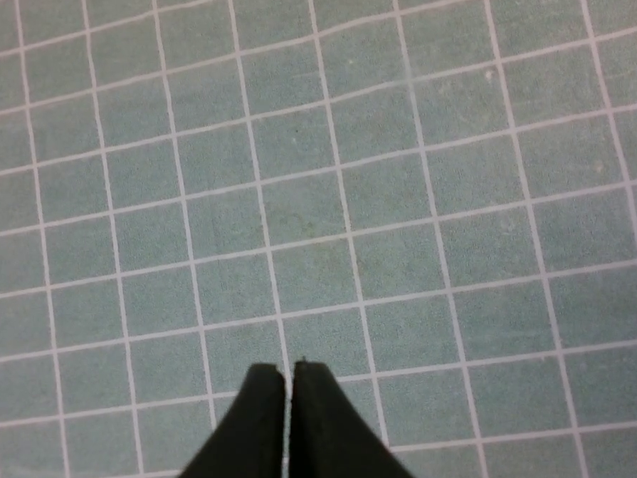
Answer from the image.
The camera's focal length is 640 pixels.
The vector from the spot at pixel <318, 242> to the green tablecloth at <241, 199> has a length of 5.2 cm.
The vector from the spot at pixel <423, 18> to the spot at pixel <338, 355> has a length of 19.4 cm.
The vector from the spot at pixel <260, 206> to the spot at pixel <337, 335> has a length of 8.6 cm.
